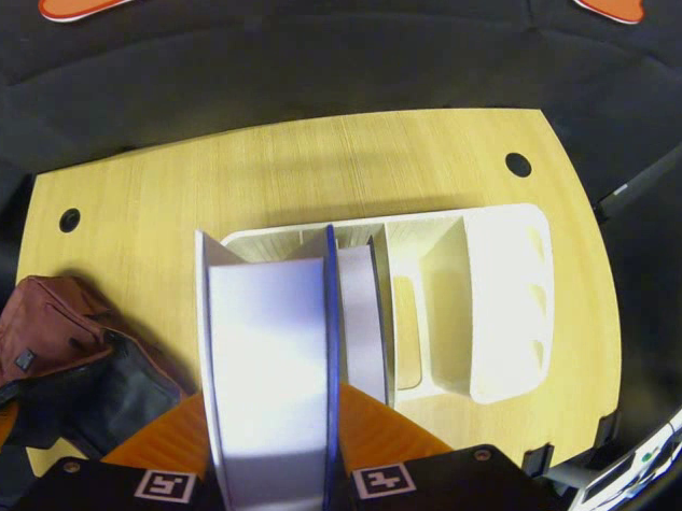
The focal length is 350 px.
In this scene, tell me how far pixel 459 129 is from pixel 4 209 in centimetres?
95.5

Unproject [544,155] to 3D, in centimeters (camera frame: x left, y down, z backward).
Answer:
(-43.5, -21.8, -59.7)

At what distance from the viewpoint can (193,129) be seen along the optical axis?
1.667 feet

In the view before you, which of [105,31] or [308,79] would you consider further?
[308,79]

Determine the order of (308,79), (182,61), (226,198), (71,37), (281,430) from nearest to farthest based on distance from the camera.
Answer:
1. (281,430)
2. (71,37)
3. (182,61)
4. (308,79)
5. (226,198)

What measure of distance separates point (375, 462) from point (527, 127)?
2.479 feet

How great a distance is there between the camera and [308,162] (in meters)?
0.556

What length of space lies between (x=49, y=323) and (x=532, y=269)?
634 mm

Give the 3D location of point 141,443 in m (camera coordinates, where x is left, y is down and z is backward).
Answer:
(0.058, 0.071, -0.081)

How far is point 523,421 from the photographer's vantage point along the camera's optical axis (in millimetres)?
442

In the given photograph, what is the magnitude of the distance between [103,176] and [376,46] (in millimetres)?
546

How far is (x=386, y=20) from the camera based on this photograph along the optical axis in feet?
0.977

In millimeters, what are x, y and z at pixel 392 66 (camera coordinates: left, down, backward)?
(-85, -286, -402)

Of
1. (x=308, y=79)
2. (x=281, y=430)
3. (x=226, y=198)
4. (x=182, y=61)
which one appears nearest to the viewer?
(x=281, y=430)

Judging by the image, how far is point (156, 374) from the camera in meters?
0.385

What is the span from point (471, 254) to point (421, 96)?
1.131 ft

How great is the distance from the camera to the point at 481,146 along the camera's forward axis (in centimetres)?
58.8

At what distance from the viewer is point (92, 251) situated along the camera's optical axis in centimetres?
48.7

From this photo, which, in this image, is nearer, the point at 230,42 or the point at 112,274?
the point at 230,42

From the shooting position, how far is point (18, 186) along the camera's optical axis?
1.590 ft

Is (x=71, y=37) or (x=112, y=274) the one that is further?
(x=112, y=274)

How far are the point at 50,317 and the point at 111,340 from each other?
108mm

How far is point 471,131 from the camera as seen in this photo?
23.48 inches
